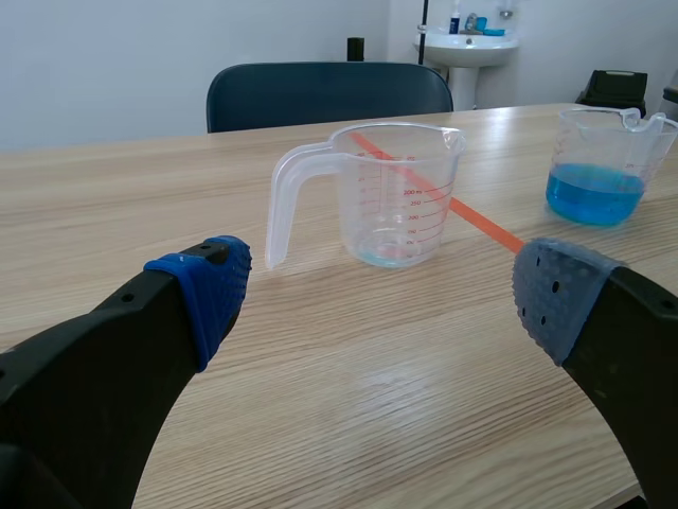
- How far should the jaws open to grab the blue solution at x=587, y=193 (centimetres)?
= 5.1
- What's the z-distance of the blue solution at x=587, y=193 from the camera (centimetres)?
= 36.4
